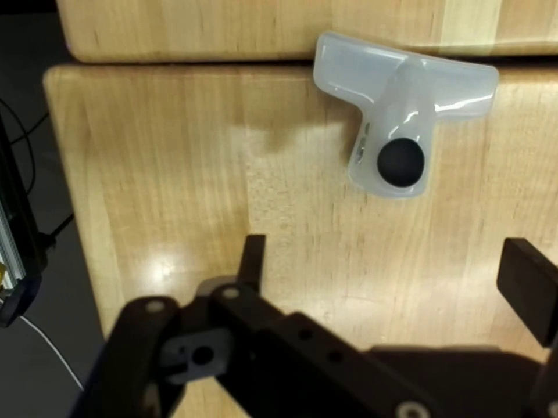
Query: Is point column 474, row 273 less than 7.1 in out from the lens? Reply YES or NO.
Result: NO
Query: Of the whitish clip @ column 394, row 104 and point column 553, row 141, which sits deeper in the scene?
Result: point column 553, row 141
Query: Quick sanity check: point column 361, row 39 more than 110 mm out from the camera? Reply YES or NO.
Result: YES
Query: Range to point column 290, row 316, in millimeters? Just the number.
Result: 98
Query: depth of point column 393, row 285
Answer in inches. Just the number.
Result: 10
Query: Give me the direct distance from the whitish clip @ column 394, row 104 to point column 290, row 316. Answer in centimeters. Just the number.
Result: 12
